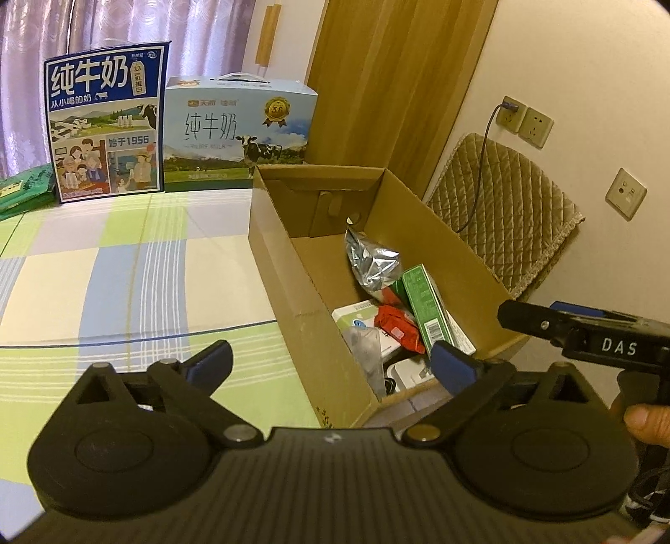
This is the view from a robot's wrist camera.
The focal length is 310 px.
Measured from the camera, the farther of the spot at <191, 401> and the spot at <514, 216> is the spot at <514, 216>.
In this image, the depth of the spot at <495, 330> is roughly 327mm.
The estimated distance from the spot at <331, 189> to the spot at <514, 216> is 497mm.
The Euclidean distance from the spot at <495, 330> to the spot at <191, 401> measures 346mm.
